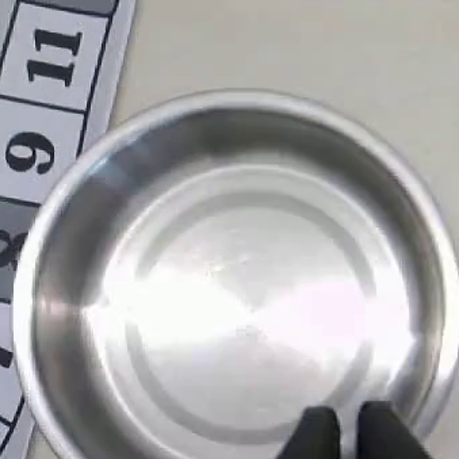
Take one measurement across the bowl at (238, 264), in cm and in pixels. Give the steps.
Actual size ≈ 17.9 cm
Edge pixels: (15, 349), (457, 265)
Apparent size = √((457 − 15)² + (349 − 265)²) = 450 px
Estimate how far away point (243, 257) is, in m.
0.306
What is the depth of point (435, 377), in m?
0.270
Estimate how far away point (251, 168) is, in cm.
30.6
